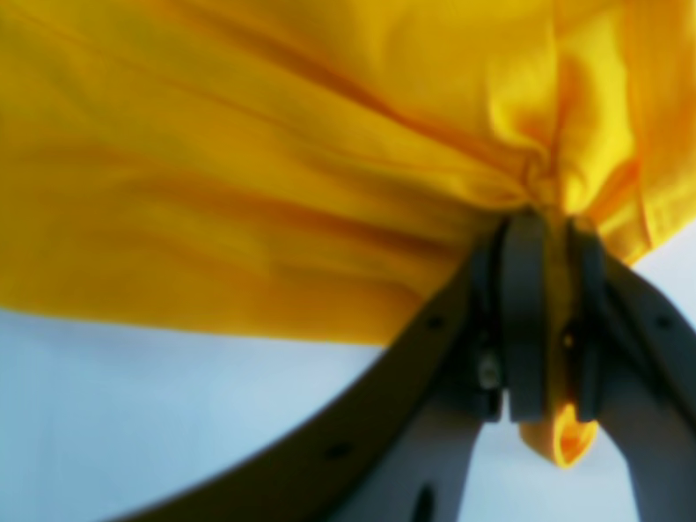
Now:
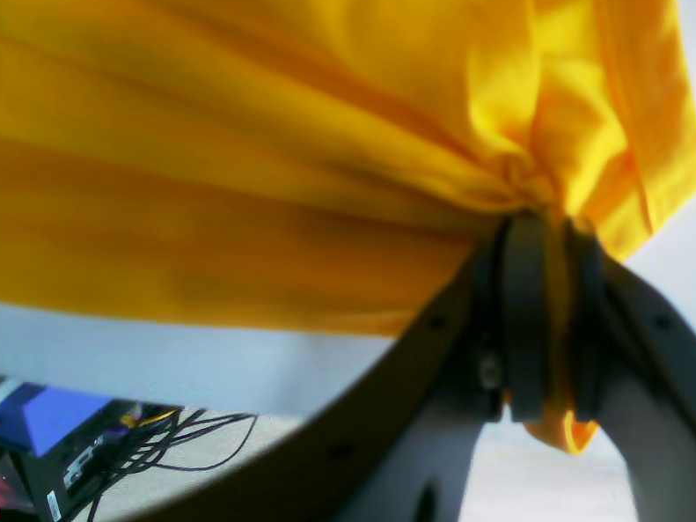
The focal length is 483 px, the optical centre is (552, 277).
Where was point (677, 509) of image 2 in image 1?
on the gripper
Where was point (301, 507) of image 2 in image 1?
on the gripper
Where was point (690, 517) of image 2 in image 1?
on the gripper
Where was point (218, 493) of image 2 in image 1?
on the gripper
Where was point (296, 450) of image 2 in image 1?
on the gripper
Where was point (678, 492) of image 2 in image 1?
on the gripper
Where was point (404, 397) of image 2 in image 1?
on the gripper
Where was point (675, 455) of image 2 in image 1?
on the gripper
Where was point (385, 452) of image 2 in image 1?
on the gripper
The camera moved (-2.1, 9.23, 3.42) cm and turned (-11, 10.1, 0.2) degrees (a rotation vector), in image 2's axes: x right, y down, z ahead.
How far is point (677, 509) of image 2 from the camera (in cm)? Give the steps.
In image 1: it moves with the camera, so can't triangulate
Depth by eye ≈ 6.9 cm
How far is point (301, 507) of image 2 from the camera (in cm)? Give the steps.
In image 1: it moves with the camera, so can't triangulate
Depth by eye ≈ 5.0 cm
